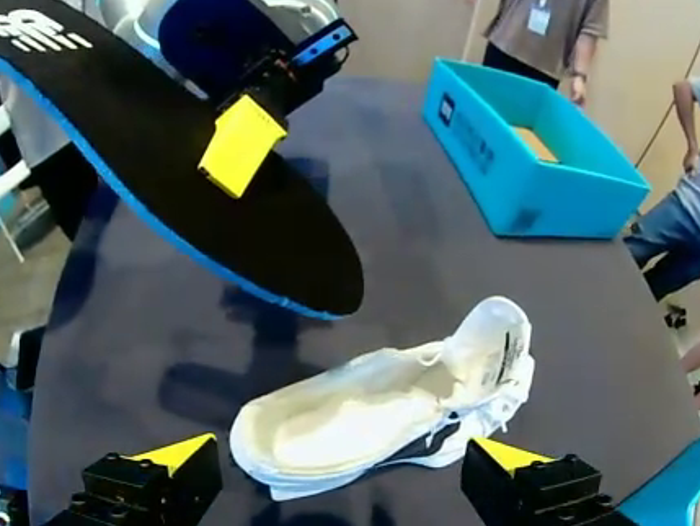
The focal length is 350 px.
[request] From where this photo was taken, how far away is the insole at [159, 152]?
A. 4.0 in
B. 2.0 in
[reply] A. 4.0 in
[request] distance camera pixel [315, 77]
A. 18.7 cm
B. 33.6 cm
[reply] A. 18.7 cm
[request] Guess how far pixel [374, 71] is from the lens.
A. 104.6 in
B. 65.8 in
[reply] B. 65.8 in
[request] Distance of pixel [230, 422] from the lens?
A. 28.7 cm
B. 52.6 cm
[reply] A. 28.7 cm
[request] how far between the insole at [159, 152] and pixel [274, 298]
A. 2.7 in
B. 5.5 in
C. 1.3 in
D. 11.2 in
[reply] A. 2.7 in
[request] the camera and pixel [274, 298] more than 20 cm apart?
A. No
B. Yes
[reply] A. No
